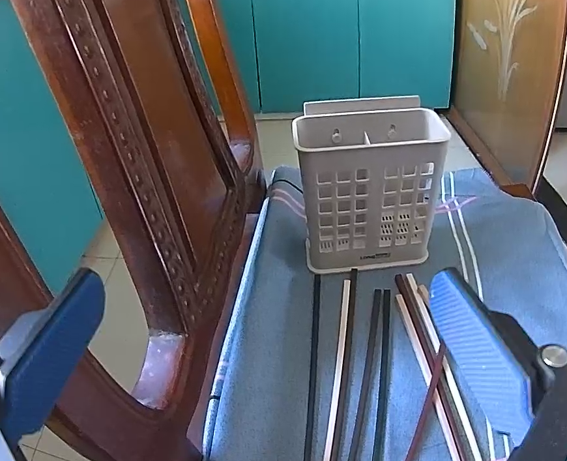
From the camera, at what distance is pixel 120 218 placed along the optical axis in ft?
0.737

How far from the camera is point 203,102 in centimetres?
33.1

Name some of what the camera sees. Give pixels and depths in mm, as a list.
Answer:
- grey perforated utensil holder (371,190): 363 mm
- blue cloth (511,262): 395 mm

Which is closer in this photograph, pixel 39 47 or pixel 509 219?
pixel 39 47

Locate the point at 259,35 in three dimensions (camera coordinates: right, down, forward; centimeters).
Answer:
(-9.0, -75.6, 143.2)

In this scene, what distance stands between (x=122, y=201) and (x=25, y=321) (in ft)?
0.482

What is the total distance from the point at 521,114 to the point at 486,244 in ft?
2.811

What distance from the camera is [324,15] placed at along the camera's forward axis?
4.513 ft

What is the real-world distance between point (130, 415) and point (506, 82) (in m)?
1.335

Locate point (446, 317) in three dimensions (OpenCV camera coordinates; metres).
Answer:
(0.046, 0.026, 0.106)

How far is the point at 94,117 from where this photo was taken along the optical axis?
0.190 m

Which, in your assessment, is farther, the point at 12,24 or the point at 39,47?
the point at 12,24

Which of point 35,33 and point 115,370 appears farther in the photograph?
point 115,370

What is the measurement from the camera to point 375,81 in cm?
154.5

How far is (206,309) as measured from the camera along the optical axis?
0.976 ft

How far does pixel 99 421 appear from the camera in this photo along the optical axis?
0.522 feet

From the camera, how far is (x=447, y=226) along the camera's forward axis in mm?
460

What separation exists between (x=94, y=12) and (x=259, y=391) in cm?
30.0
